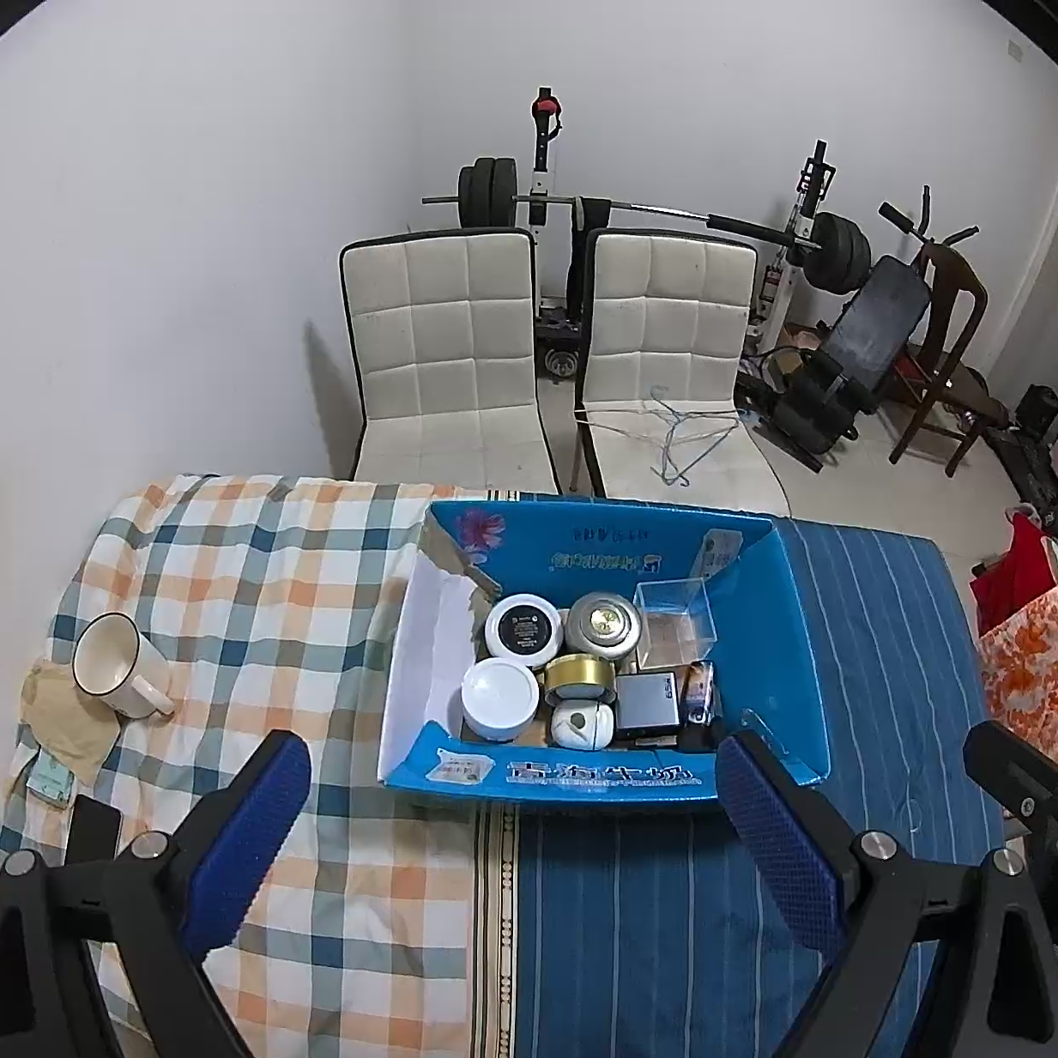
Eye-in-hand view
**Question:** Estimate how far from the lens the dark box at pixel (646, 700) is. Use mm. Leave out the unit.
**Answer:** 453

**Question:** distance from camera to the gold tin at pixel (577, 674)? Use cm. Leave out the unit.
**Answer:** 44.5

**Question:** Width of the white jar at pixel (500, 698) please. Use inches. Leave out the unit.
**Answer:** 2.6

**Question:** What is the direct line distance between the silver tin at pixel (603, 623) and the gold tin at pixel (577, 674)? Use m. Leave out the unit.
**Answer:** 0.056

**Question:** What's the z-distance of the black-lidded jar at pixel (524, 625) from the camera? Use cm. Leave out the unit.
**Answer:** 49.5

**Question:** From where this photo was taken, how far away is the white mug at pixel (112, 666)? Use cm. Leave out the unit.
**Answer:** 43.2

